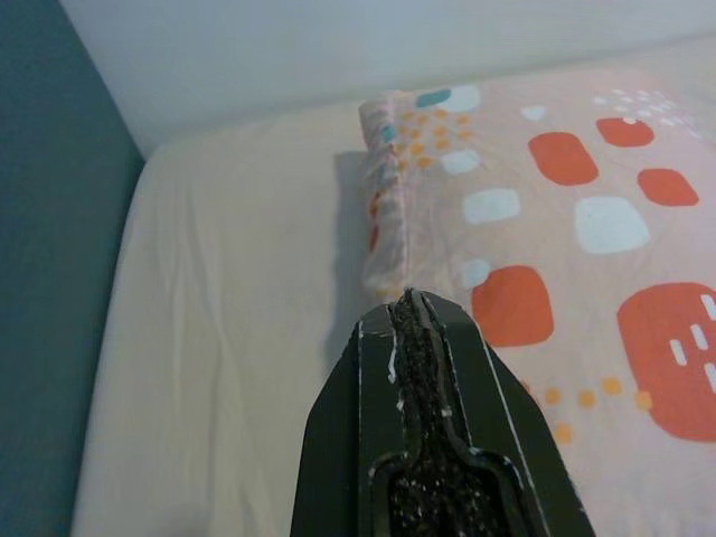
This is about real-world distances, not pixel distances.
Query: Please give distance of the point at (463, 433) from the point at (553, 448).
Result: 1.3 cm
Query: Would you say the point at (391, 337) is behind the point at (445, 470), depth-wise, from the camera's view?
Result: Yes
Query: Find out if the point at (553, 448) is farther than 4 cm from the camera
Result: Yes
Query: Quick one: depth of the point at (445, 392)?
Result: 6.9 cm
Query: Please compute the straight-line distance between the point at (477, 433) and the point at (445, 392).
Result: 0.8 cm
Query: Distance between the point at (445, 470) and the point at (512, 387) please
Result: 1.8 cm
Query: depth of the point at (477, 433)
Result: 6.3 cm
